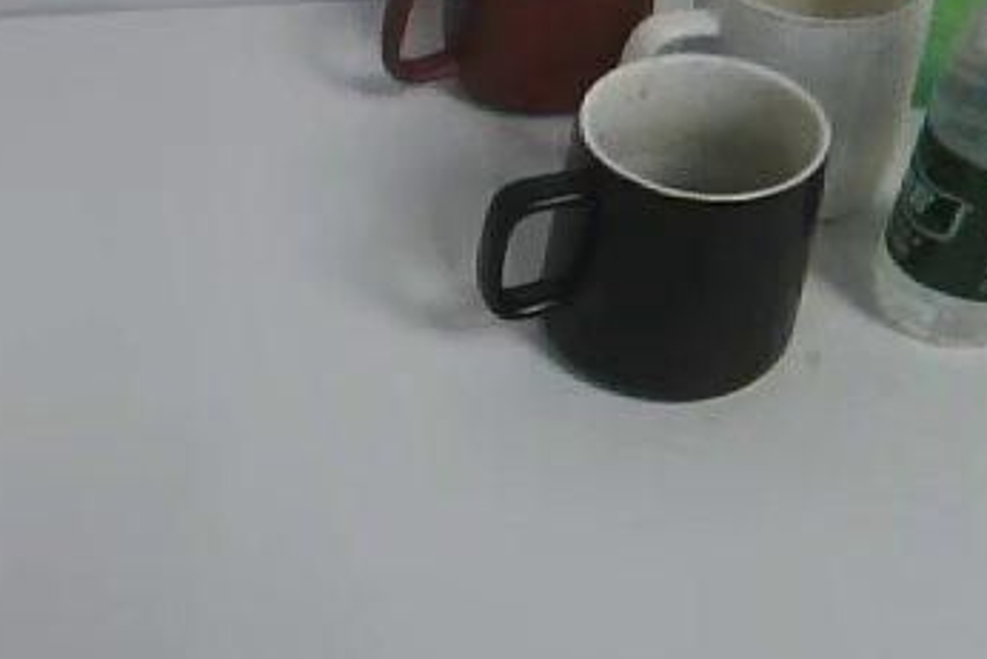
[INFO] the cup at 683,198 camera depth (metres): 0.43
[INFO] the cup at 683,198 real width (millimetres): 101
